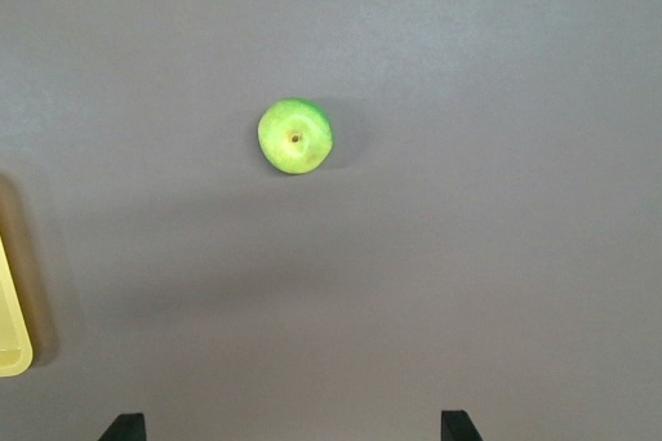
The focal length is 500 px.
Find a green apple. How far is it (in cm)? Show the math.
Pixel: (293, 128)
Opposite edges: (269, 108), (321, 161)
Apparent span = √((321 - 269)² + (161 - 108)²) = 74 px
True span ≈ 7.8 cm
Distance from the camera = focal length · true span / apparent span = 500 · 7.8 / 74 = 52.7 cm
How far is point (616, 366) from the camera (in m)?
0.651
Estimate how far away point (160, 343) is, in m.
0.654
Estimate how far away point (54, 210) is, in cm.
61.0
